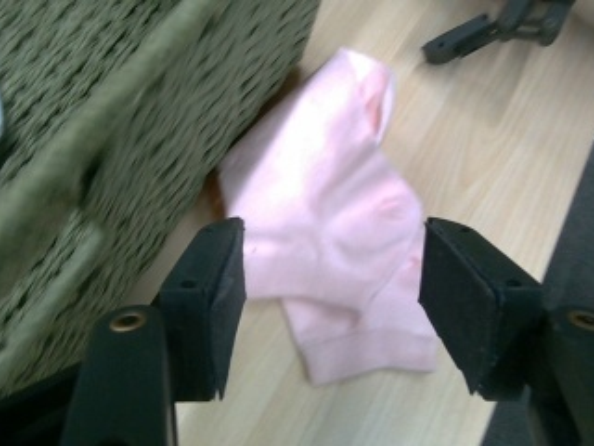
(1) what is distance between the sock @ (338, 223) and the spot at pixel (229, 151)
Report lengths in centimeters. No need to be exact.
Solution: They're about 7 cm apart.
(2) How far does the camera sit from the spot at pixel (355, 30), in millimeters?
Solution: Close to 256 mm.
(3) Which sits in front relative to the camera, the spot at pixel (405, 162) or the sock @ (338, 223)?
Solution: Going with the sock @ (338, 223).
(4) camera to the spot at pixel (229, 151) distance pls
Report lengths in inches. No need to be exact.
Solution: I'd estimate 8 in.
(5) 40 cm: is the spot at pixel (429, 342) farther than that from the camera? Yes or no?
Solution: No
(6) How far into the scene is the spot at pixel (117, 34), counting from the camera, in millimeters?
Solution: Estimated at 207 mm.
